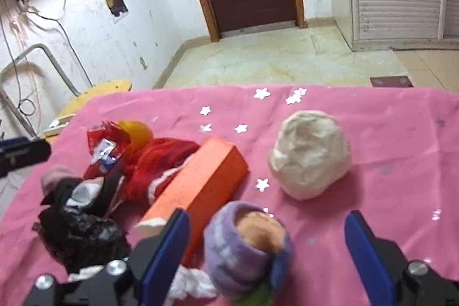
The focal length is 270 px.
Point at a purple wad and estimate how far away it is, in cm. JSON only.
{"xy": [246, 252], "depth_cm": 11.7}
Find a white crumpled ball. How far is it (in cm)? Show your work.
Pixel: (309, 154)
Opposite edges: (273, 176), (341, 130)
Span in pixels = √((341 - 273)² + (176 - 130)²) = 82 px
Actual span ≈ 5.4 cm
Distance from the camera = focal length · actual span / span in pixels = 270 · 5.4 / 82 = 17.8 cm
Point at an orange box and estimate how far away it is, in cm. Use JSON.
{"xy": [201, 187], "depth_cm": 16.9}
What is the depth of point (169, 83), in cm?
198.7
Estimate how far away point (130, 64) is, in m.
1.533
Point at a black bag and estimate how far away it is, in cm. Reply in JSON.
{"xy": [81, 232], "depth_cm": 13.8}
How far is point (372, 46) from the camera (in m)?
1.770
